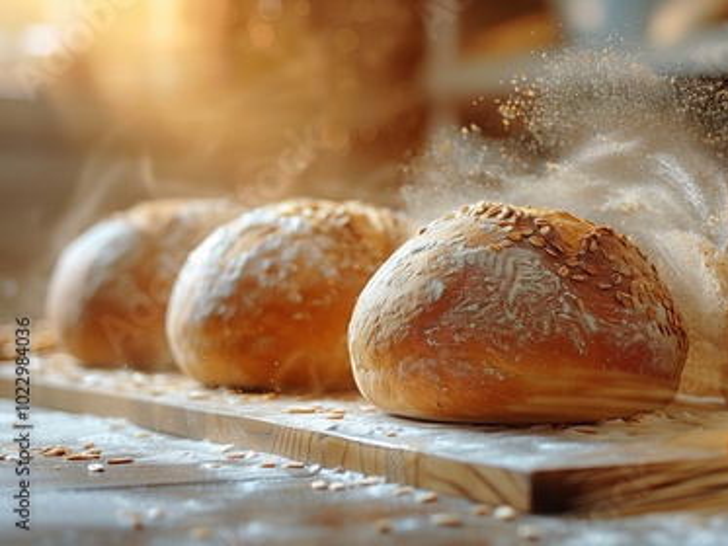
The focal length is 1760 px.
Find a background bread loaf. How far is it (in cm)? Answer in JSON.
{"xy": [280, 295], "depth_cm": 95.5}
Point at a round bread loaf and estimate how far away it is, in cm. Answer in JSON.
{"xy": [518, 324], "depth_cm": 79.7}
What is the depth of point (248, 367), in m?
0.96
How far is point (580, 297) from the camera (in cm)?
80.9
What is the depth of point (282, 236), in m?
0.97
